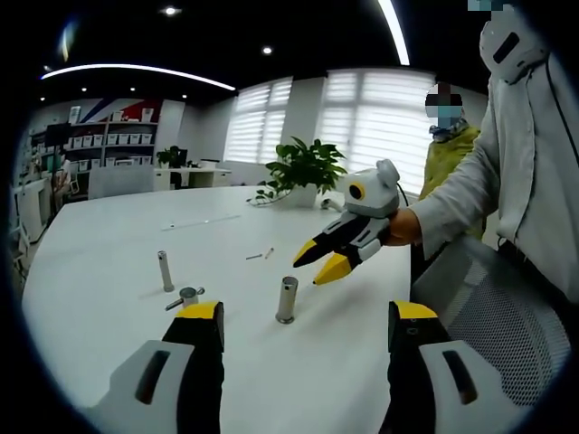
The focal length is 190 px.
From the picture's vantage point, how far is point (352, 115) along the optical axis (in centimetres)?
232.4

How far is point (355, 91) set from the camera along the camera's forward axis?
2232mm

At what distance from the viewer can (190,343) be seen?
61mm

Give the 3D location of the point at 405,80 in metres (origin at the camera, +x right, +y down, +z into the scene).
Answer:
(1.439, -1.958, 1.823)

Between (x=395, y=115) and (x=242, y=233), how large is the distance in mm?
2484

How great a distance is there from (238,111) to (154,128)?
2247mm

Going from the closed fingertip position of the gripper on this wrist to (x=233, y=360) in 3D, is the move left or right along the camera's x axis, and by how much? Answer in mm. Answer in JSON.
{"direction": "left", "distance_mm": 75}

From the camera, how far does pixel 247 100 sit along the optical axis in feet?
11.272

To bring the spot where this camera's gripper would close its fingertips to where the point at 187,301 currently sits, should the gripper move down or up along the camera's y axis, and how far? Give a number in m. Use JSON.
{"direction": "down", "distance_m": 0.020}

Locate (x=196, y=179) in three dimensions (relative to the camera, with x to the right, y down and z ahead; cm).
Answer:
(-201.8, -78.7, 319.7)

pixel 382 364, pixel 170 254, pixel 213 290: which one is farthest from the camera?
pixel 170 254

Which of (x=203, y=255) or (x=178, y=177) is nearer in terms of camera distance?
(x=203, y=255)

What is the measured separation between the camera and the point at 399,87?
189.6cm

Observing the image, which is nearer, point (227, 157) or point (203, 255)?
point (203, 255)

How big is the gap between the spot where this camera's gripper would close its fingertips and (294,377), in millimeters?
105

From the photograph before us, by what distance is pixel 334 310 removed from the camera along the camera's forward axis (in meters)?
0.262

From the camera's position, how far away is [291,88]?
9.079ft

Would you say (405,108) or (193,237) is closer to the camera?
(193,237)

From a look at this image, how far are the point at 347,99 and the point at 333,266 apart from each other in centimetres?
283.4

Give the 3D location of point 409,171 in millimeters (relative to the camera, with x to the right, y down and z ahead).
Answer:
(1317, -607, 2035)

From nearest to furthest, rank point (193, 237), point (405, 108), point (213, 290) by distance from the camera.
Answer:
point (213, 290) → point (193, 237) → point (405, 108)

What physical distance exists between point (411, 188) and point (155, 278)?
8.067 feet

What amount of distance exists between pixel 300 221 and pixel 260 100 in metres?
3.618

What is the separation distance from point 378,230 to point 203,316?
8.92 inches

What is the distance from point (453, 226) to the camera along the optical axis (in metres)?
0.251

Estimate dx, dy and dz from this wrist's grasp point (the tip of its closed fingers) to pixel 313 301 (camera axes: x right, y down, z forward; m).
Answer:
(0.014, 0.067, 0.162)

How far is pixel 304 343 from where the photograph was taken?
19.5 cm
